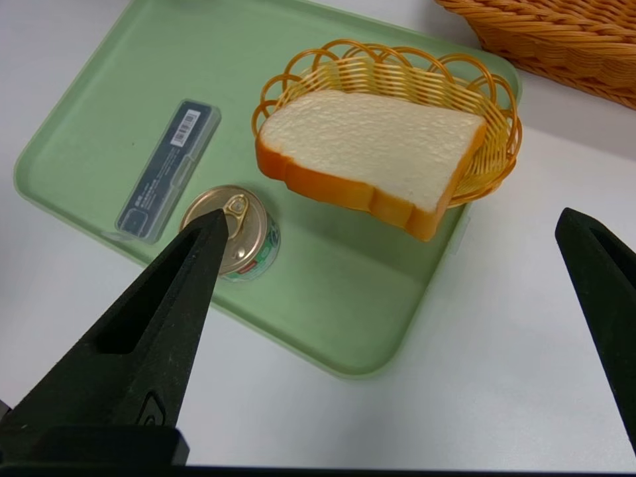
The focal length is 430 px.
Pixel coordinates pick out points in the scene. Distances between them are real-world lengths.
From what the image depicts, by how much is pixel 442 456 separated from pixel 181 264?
0.773 feet

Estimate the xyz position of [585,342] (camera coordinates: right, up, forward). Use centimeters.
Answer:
(17.1, -6.6, 25.9)

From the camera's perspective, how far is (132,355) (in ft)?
0.240

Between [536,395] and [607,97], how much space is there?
222 mm

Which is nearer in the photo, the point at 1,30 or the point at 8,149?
the point at 8,149

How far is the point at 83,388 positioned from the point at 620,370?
3.81 inches

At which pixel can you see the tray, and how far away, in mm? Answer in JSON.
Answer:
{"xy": [323, 311], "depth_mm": 308}

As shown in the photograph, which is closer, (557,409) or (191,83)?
(557,409)

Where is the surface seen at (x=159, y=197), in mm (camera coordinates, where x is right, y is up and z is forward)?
(-126, 33, 354)

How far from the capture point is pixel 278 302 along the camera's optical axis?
318mm

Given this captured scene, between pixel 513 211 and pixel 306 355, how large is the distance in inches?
7.01

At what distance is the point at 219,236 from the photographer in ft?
0.376

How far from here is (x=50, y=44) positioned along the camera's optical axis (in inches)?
18.42

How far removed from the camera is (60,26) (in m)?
0.473

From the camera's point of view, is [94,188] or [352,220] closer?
[352,220]

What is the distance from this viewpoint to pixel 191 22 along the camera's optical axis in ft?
1.400

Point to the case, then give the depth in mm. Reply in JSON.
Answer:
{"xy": [167, 168], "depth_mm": 361}

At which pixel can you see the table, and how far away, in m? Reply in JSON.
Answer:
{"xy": [522, 371], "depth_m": 0.264}

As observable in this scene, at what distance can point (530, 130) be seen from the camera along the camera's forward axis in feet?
1.022

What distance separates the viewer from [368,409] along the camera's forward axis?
0.281 metres
